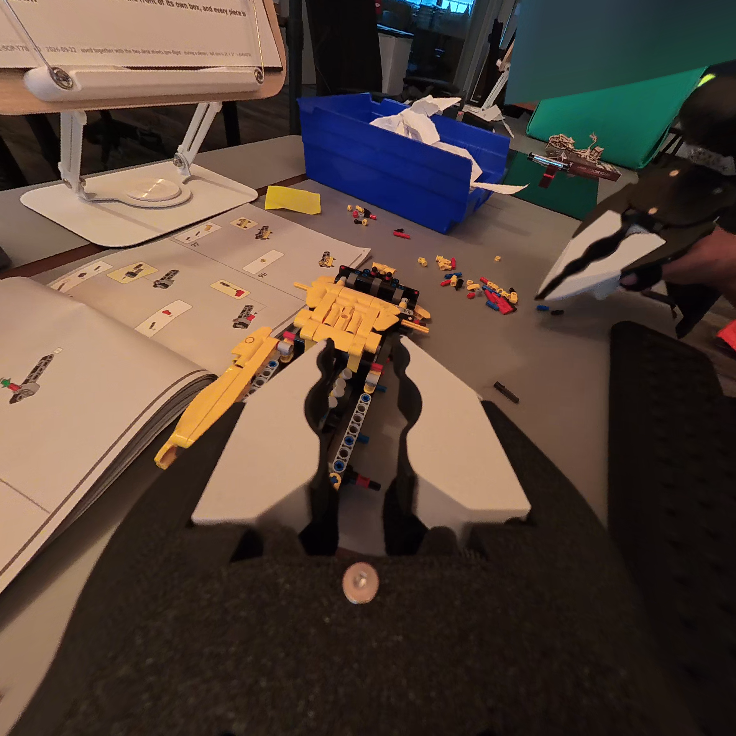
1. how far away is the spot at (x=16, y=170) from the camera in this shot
About 129.3 cm
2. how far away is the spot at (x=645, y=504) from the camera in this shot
About 20.4 cm
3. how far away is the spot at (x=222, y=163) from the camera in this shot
About 50.9 cm
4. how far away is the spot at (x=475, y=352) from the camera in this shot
About 30.5 cm
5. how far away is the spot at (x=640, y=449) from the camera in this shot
About 23.5 cm
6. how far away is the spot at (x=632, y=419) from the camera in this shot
About 25.6 cm
